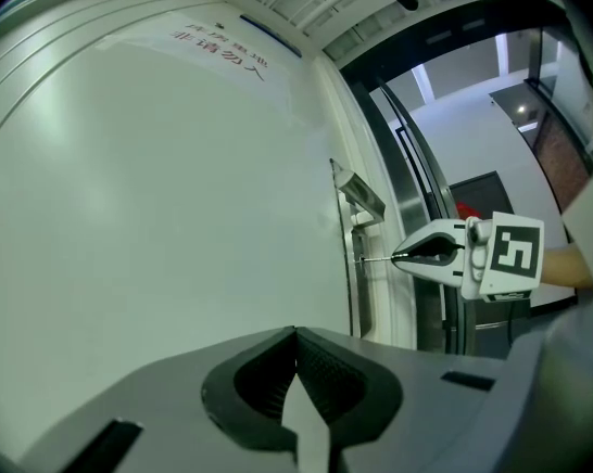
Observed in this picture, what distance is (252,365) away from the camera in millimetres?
61

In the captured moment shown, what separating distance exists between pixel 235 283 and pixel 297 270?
7.1 cm

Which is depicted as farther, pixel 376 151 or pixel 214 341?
pixel 376 151

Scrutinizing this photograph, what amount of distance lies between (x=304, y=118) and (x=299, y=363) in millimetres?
377

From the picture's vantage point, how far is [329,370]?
0.212 feet

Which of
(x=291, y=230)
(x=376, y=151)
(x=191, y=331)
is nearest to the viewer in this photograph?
(x=191, y=331)

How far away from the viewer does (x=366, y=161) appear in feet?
1.228

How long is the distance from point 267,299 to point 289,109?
31.8cm

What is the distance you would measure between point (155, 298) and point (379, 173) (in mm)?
469

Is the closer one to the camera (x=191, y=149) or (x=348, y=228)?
(x=191, y=149)

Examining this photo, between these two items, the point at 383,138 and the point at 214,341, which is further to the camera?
the point at 383,138

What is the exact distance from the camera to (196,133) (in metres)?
0.131

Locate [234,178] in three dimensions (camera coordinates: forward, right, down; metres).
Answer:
(0.149, -0.060, -0.057)

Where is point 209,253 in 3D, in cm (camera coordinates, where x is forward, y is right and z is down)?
(11.7, -6.8, 1.3)

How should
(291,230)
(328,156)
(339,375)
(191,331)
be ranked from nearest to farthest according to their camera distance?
(339,375), (191,331), (291,230), (328,156)

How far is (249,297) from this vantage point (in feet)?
0.426

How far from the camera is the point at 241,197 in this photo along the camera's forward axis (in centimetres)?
15.1

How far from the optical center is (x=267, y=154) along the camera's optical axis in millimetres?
190

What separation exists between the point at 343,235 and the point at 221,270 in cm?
19.6

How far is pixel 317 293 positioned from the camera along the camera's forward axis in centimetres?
18.7

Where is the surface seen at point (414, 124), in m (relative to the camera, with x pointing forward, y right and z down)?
(0.615, 0.576, -0.559)

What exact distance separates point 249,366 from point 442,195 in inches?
28.63

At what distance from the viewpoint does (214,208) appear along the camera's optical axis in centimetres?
12.9
